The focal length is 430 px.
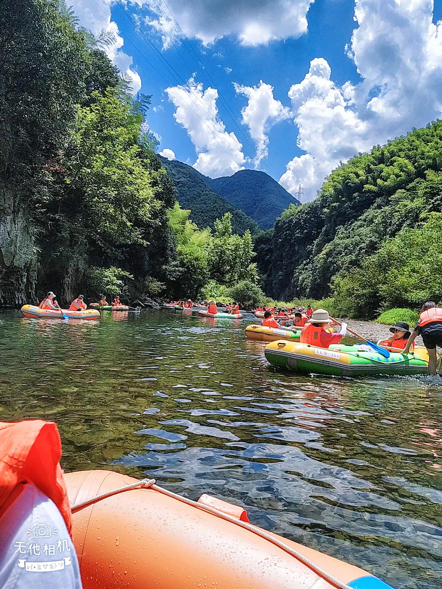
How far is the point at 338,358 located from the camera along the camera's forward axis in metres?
7.41

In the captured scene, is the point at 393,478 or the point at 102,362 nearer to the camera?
the point at 393,478

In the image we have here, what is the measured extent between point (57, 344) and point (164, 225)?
73.9 feet

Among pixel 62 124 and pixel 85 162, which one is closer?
pixel 62 124

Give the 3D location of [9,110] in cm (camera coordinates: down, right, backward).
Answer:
(-664, -762, -1544)

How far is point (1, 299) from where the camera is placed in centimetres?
1867

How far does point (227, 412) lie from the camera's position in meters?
4.89

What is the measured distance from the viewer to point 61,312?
606 inches

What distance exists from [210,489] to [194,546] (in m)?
1.42

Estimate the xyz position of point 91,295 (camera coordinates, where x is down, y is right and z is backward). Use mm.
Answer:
(44, -7321, -24312)

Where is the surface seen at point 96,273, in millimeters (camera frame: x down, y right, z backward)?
(-1146, -6704, -23031)

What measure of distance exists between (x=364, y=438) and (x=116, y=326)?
11368mm

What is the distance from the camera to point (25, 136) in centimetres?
1619

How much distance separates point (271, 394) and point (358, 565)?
3.65m

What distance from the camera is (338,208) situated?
43.6 metres

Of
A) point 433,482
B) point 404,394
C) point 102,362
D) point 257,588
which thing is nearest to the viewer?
point 257,588

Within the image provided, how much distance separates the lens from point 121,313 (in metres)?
21.9

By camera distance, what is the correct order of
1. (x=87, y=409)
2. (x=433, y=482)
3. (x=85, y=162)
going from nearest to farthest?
(x=433, y=482)
(x=87, y=409)
(x=85, y=162)

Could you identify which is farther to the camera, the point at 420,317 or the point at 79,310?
the point at 79,310

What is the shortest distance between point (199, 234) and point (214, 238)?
1494 millimetres

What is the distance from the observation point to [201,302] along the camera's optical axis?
103 feet

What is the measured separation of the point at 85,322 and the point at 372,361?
10765mm

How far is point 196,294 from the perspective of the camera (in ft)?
111
